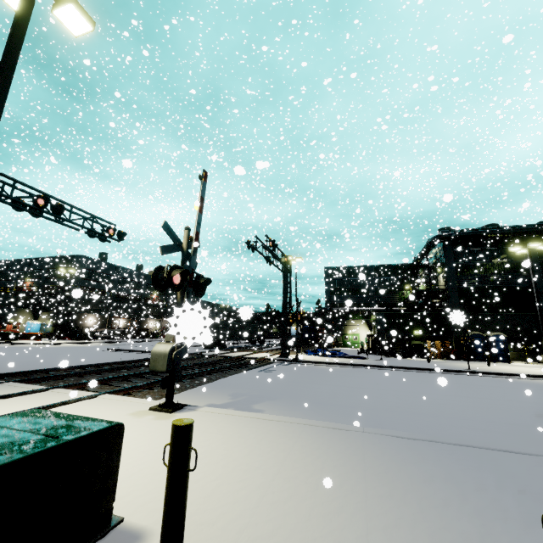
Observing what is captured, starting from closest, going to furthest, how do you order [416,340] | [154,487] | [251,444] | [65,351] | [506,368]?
1. [154,487]
2. [251,444]
3. [506,368]
4. [65,351]
5. [416,340]

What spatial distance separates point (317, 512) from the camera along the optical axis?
3.23m

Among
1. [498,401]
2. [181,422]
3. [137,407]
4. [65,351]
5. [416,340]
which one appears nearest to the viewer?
[181,422]

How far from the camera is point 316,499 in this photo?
3.48m

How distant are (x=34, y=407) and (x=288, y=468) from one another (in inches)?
257

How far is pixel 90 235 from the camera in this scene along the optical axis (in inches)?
679

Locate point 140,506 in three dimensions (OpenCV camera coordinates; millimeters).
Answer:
(-1562, 2795, 3234)

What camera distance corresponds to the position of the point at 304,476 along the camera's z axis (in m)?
4.01

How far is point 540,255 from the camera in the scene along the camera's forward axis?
30000mm

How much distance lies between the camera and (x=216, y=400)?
945 centimetres

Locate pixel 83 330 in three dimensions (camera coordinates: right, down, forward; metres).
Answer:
(-34.46, 10.81, 49.78)

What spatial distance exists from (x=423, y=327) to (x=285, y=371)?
22.3 metres

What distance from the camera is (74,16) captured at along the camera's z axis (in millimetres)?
6820

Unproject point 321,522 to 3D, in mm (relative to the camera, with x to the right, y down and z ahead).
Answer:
(561, 2833, 3068)

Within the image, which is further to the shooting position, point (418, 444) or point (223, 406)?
point (223, 406)

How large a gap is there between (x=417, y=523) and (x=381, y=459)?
163 centimetres

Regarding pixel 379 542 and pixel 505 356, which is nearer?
pixel 379 542

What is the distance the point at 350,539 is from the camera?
2822 mm

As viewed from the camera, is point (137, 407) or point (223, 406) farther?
point (223, 406)

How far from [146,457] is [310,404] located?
20.0 feet

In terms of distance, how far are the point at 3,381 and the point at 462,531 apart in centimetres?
1383

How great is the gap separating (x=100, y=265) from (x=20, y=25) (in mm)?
55813

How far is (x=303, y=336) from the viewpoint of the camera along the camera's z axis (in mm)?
30266
